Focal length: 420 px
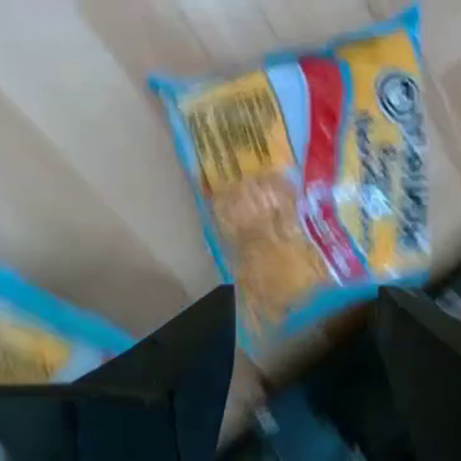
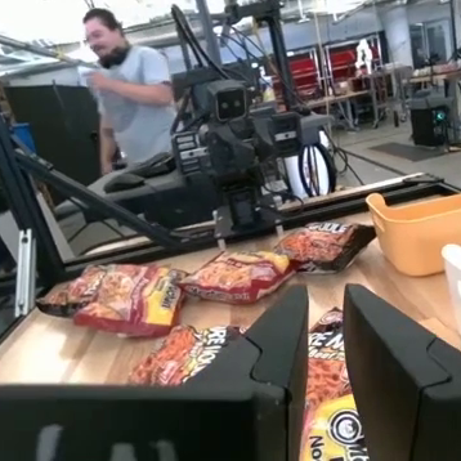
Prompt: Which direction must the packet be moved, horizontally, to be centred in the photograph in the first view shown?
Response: left

